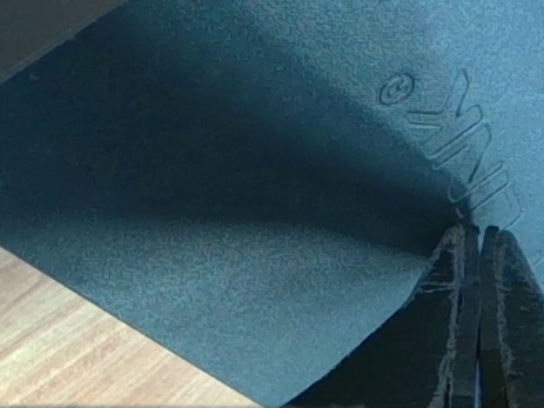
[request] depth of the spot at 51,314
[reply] Roughly 15.6 cm from the viewpoint.
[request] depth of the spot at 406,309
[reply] Roughly 10.5 cm from the viewpoint.
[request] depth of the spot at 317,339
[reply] Roughly 14.9 cm from the viewpoint.
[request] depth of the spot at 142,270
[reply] Roughly 11.8 cm from the viewpoint.
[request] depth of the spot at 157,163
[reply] Roughly 10.6 cm from the viewpoint.
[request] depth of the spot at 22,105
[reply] Roughly 9.3 cm from the viewpoint.
